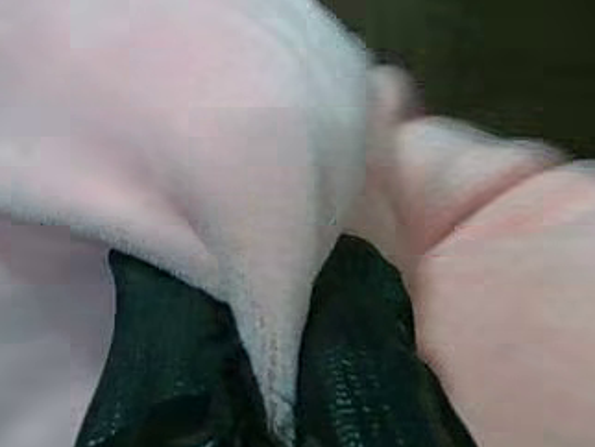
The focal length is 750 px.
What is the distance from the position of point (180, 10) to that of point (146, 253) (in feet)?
0.114

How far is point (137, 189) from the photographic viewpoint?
7.9cm

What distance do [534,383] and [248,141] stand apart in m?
0.056

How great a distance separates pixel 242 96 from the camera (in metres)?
0.078

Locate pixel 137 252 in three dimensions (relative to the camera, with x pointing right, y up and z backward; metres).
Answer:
(-0.017, -0.003, -0.076)

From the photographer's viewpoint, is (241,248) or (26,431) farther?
(26,431)

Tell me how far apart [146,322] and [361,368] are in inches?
0.76

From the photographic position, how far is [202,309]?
0.068 metres

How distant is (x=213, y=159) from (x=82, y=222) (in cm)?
2.0

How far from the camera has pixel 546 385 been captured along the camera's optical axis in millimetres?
106

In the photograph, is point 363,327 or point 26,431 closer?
point 363,327

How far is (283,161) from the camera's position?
7.4 cm

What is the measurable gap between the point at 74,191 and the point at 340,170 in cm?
3.2

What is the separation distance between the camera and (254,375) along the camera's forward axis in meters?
0.066

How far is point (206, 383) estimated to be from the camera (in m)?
0.062

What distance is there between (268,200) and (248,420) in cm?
2.1

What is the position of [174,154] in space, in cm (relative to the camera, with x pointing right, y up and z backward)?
(-1.3, 0.7, -7.7)

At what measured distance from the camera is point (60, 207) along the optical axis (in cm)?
8.8

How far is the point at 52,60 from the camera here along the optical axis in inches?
3.88

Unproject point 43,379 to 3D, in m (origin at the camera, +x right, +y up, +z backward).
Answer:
(-0.038, -0.024, -0.109)
